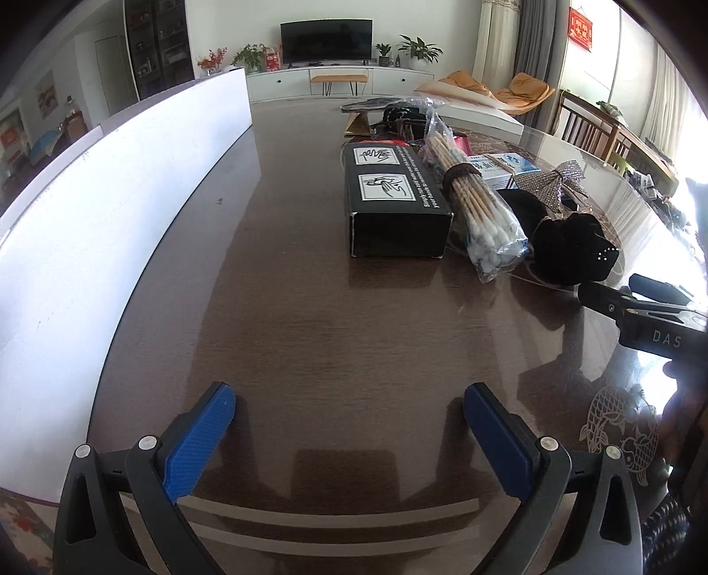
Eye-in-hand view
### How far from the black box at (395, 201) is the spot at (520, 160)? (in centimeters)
Around 20.4 centimeters, point to point.

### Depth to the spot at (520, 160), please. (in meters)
It's 0.215 meters away.

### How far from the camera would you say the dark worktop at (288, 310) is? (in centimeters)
Close to 13.6 centimeters.

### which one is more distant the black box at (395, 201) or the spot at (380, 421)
The black box at (395, 201) is farther.

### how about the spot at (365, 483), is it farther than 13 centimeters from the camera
Nope.

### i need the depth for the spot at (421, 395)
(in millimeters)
About 111 millimeters from the camera.

